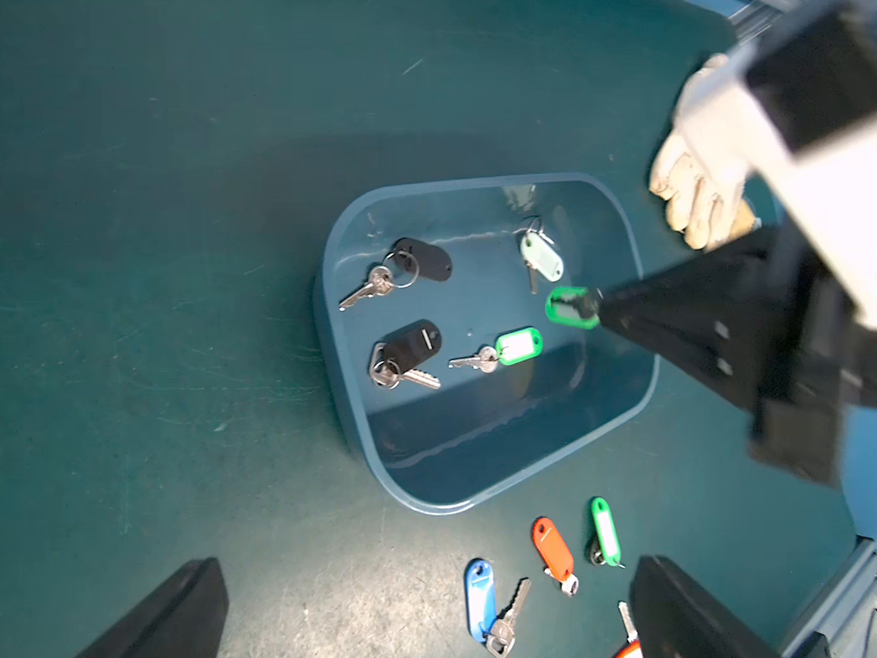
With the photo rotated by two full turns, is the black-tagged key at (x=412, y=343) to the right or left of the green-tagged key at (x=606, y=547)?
left
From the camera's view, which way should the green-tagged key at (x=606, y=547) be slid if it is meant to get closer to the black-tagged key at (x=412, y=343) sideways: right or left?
left
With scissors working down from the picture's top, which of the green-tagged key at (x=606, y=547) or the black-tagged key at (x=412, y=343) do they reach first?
the black-tagged key
